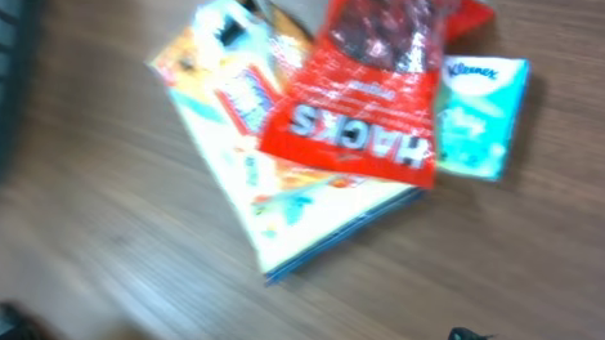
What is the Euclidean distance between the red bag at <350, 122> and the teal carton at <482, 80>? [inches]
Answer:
Around 3.3 in, point to point.
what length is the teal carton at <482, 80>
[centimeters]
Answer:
It's about 7.4 cm long.
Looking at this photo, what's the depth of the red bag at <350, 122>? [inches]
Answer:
Approximately 10.7 in.
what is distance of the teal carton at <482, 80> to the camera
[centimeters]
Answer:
25.7 cm from the camera.
